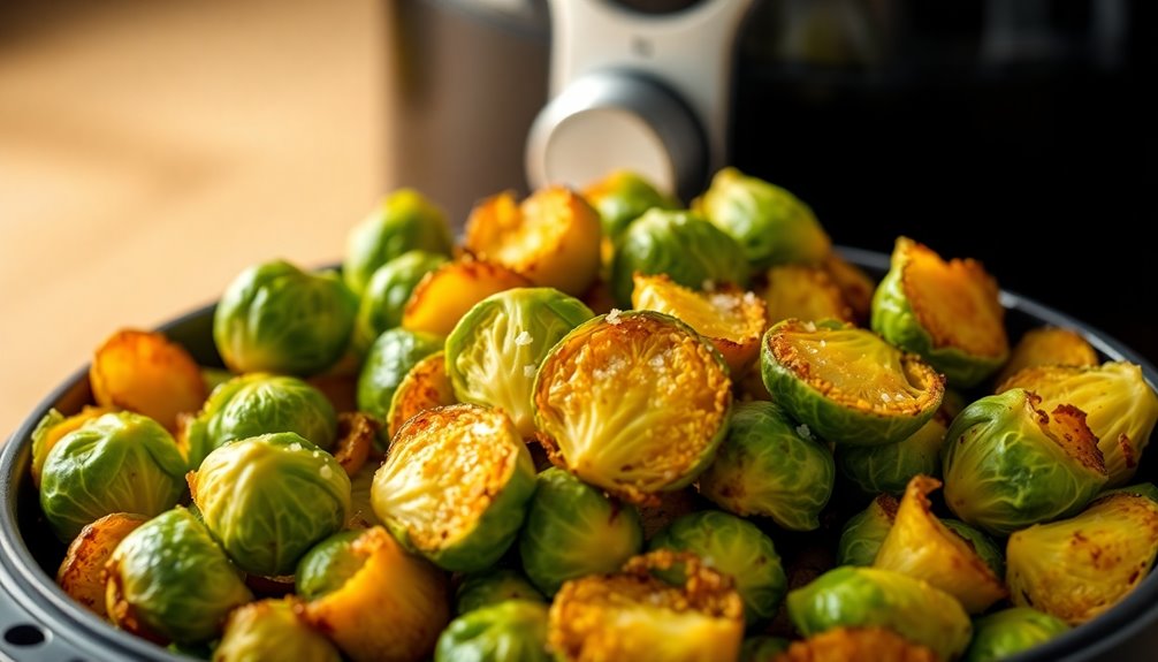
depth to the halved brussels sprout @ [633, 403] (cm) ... 37
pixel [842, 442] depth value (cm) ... 39
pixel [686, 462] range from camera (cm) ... 36
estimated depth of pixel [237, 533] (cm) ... 37
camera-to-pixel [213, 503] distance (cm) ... 37
